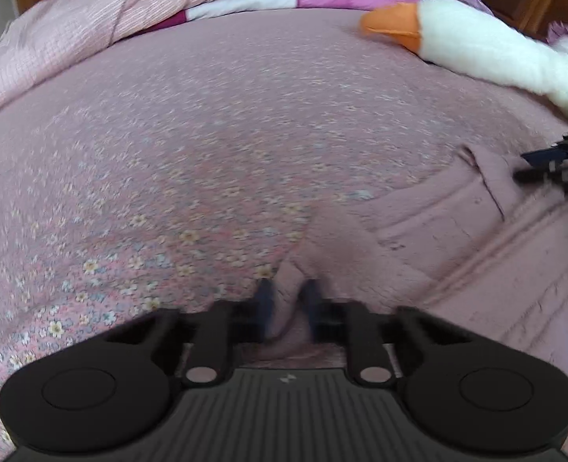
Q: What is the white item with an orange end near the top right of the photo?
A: A soft, plush-like object
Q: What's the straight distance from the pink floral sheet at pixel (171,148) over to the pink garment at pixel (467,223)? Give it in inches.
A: 10.2 inches
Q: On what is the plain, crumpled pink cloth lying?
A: The plain, crumpled pink cloth is lying on a patterned sheet.
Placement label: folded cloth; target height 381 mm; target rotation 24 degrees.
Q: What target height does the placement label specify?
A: The placement label specifies a target height of 381 mm.
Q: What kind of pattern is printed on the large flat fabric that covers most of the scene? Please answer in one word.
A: Floral
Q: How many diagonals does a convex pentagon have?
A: A convex pentagon has five diagonals.
